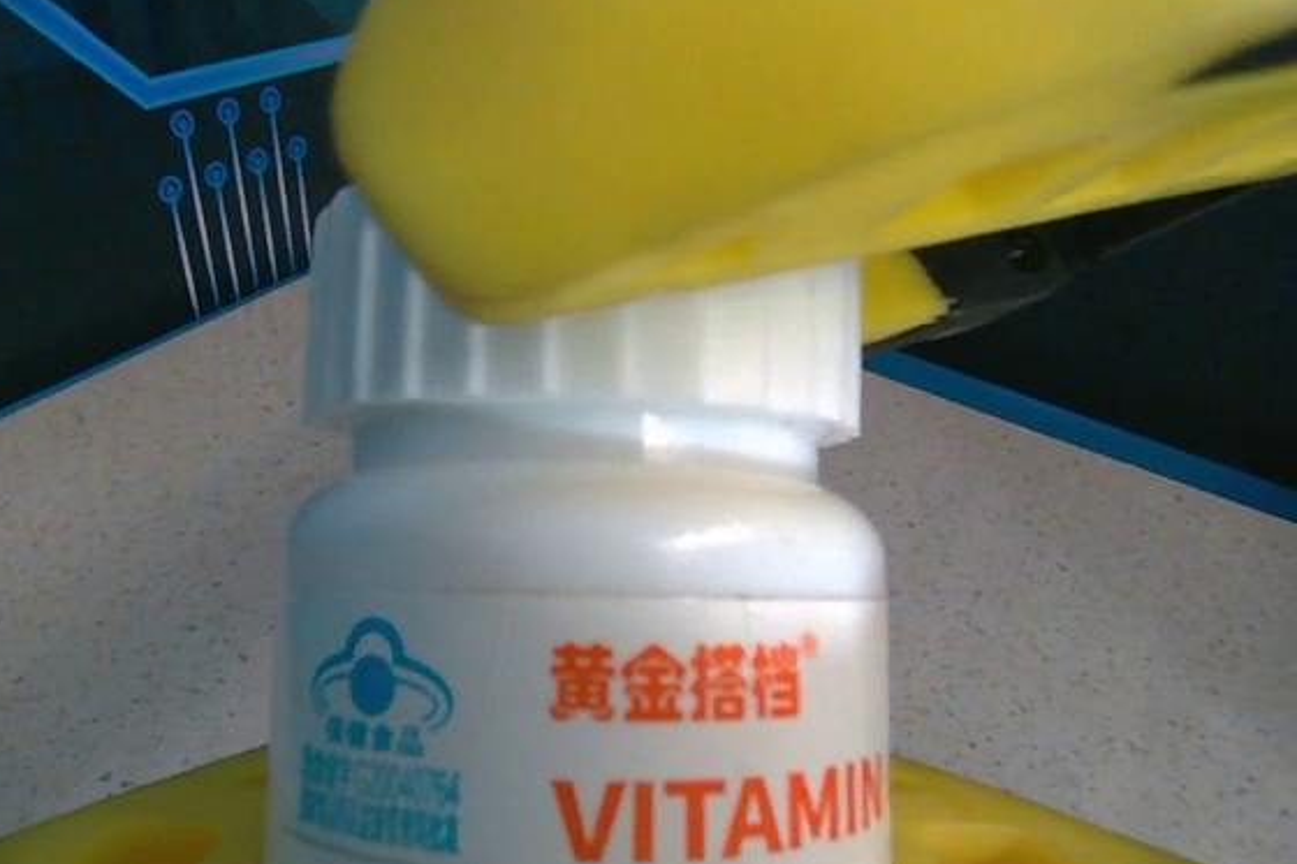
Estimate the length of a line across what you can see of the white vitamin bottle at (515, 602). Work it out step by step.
True size: about 3.8 cm
Edge pixels: (284, 599), (886, 609)
Size in pixels = sqrt((886 - 284)^2 + (609 - 599)^2) = 602 px
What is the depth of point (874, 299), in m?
0.10
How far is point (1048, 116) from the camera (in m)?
0.04
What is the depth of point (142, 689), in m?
0.38
